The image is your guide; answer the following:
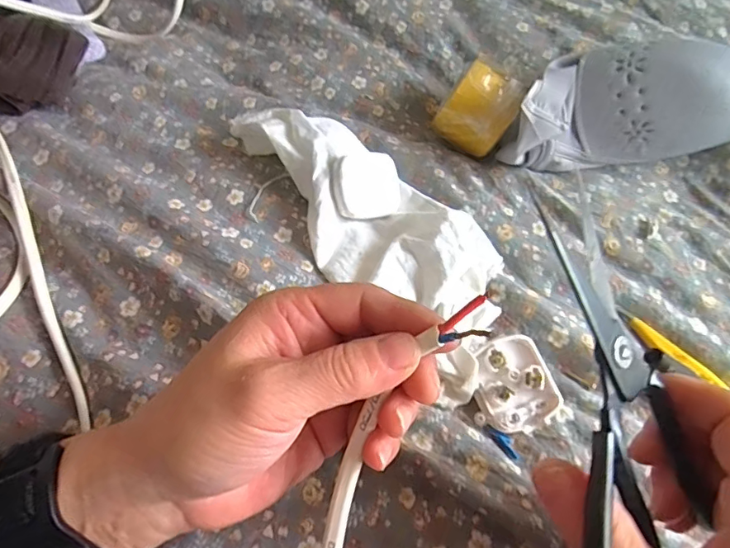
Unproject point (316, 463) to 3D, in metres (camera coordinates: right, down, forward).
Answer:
(-0.022, 0.085, 0.220)

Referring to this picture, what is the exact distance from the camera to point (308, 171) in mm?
339

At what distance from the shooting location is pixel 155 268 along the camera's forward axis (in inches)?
11.81

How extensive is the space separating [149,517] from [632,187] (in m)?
0.38

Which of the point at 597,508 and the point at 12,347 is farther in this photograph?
the point at 12,347

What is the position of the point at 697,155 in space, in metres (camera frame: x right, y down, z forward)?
(0.264, -0.094, 0.390)

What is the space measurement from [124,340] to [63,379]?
0.123 feet

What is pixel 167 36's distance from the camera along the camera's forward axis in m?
0.46

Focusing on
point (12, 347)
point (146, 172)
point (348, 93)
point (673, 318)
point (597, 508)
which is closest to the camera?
point (597, 508)

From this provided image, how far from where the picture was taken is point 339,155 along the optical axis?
342 mm

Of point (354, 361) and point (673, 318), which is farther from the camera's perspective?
point (673, 318)

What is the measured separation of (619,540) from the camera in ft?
0.54

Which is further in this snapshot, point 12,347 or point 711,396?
point 12,347

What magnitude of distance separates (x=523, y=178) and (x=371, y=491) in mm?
250

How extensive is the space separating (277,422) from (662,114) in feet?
1.12

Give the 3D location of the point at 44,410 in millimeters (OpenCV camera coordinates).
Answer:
(-181, 77, 278)

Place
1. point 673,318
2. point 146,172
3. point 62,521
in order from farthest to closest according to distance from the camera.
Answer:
point 146,172, point 673,318, point 62,521

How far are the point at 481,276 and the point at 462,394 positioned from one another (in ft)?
0.27

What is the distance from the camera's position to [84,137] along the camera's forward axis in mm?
385

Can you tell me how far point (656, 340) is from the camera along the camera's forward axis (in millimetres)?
313

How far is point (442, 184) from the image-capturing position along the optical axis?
0.37 meters

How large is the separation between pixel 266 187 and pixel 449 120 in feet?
0.48

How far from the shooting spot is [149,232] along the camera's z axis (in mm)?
335
